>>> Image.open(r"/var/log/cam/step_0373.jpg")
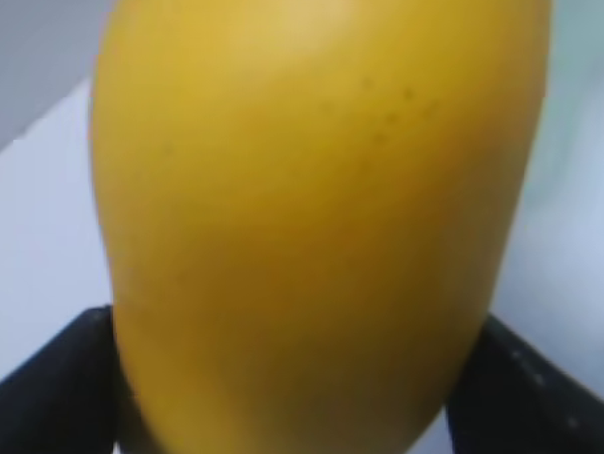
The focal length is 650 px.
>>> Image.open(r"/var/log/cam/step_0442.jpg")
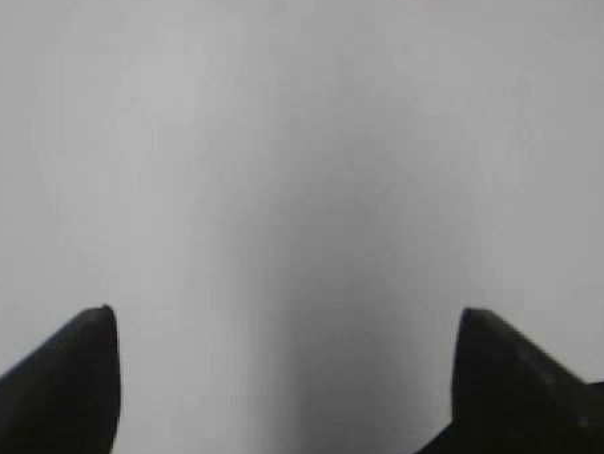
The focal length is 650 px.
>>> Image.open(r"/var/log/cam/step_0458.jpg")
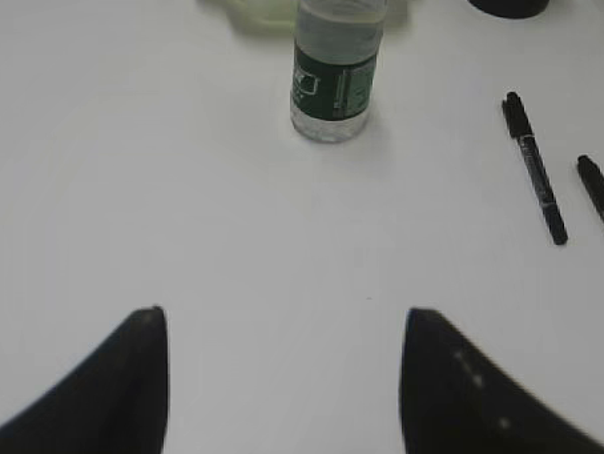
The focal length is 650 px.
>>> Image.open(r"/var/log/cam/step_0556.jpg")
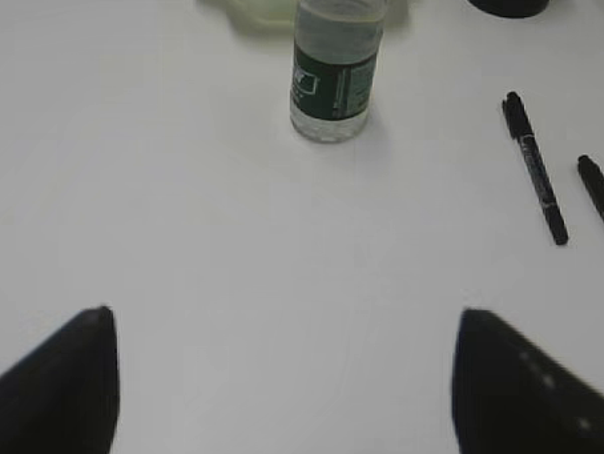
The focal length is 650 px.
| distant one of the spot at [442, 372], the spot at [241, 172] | The spot at [241, 172]. |
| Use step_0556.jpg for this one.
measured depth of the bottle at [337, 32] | 409 millimeters. |
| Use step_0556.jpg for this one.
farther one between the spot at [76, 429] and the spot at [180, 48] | The spot at [180, 48]. |
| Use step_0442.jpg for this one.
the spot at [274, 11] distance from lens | 333 millimeters. |
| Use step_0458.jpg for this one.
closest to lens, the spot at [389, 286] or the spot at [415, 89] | The spot at [389, 286]. |
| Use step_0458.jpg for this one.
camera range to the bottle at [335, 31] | 411 millimeters. |
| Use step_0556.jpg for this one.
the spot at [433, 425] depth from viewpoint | 367 millimeters. |
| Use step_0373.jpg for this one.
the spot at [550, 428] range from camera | 83 millimeters. |
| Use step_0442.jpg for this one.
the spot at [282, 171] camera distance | 337 millimeters. |
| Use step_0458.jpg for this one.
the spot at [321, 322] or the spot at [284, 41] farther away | The spot at [284, 41]. |
